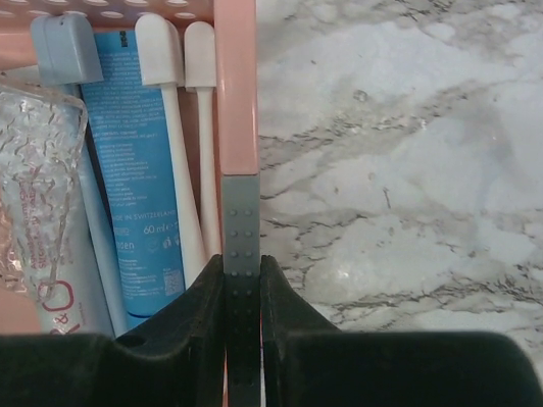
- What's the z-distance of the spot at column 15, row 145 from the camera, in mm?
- The depth is 173 millimetres.
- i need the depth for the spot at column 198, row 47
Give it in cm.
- 16.5 centimetres.
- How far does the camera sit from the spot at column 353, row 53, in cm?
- 19.0 centimetres from the camera.
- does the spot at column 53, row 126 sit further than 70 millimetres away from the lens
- yes
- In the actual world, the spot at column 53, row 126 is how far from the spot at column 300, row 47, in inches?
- Looks like 4.6 inches.
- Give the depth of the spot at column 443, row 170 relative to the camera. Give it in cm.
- It's about 20.3 centimetres away.
